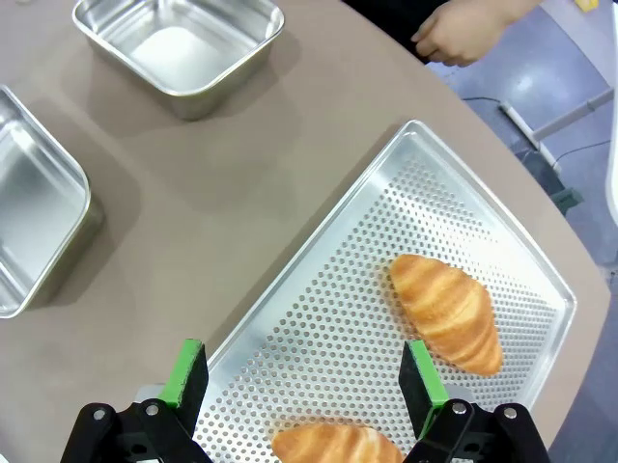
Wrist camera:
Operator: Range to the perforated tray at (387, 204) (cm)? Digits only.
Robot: 30.7
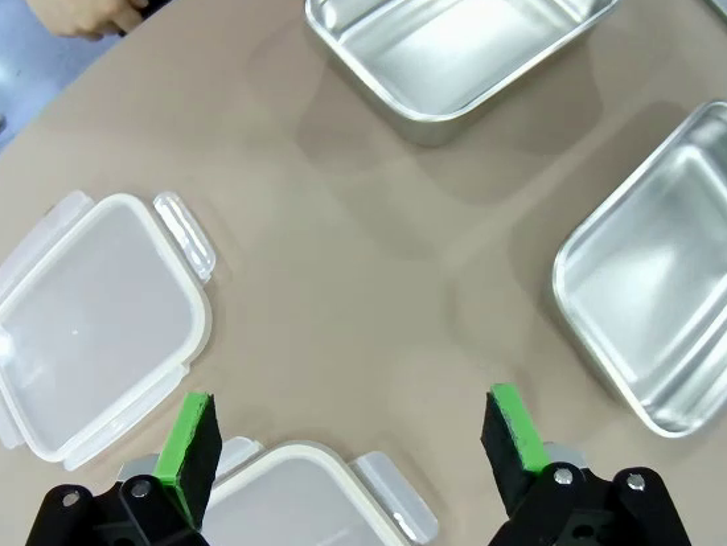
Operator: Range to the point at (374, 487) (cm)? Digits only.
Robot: 26.3
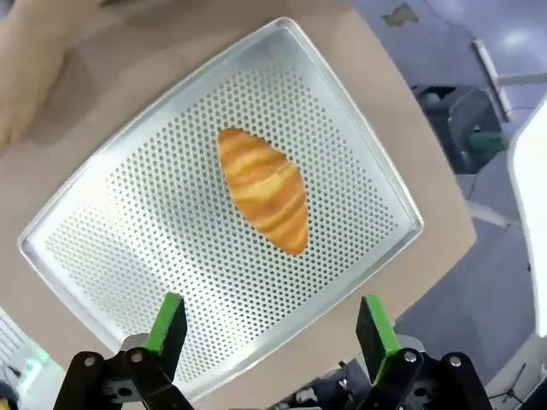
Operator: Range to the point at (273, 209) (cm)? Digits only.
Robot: 28.2
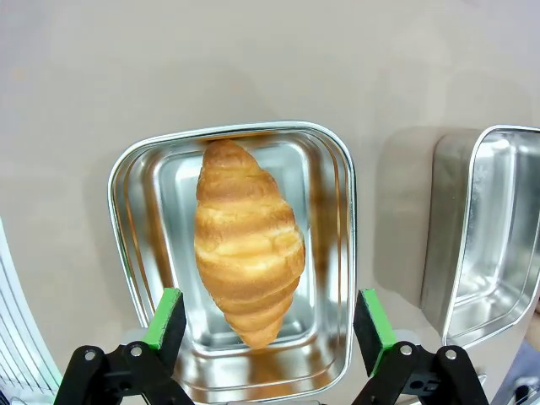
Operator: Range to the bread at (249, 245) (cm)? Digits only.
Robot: 16.7
